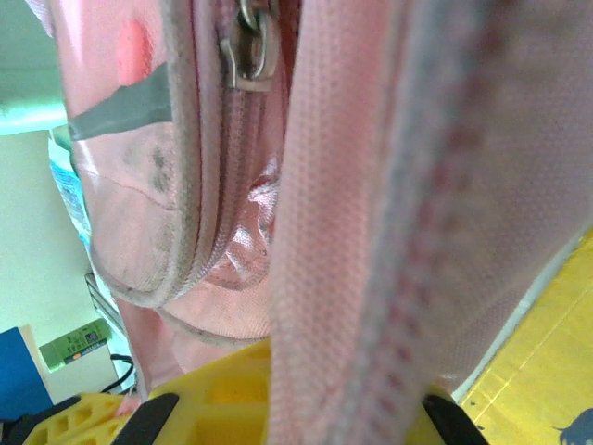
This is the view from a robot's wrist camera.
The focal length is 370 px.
how far behind the spot at (484, 365), depth-wise, is the spot at (124, 369)? I need it in millimetres.
The distance from the camera to the spot at (124, 369) exceeds that to the spot at (484, 365) by 603 mm.
Let me know the depth of the spot at (551, 374). I need it in millimetres.
The camera sees the spot at (551, 374) at a depth of 132 mm.
Calculate the distance from the spot at (551, 374) to the spot at (41, 404). I need it in millimetres.
Going straight from the spot at (551, 374) to the spot at (41, 404) covers 861 mm.
Does the gap between the lens and the spot at (41, 404) exceed 400 mm? Reply YES or NO.
YES.
Could you figure out which of the spot at (565, 304) and the spot at (506, 400) is farther away?
Of the spot at (565, 304) and the spot at (506, 400), the camera is farther from the spot at (506, 400).
